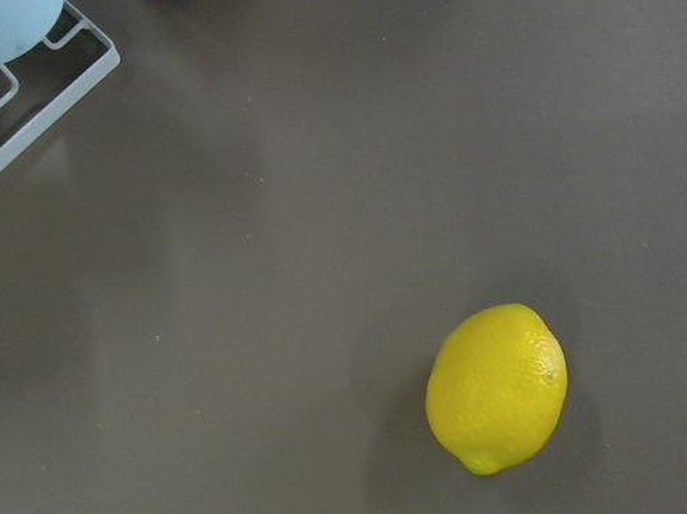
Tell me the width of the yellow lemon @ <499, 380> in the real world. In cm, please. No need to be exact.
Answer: Looks like 8 centimetres.
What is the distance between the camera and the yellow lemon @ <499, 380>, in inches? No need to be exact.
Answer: 12 inches.
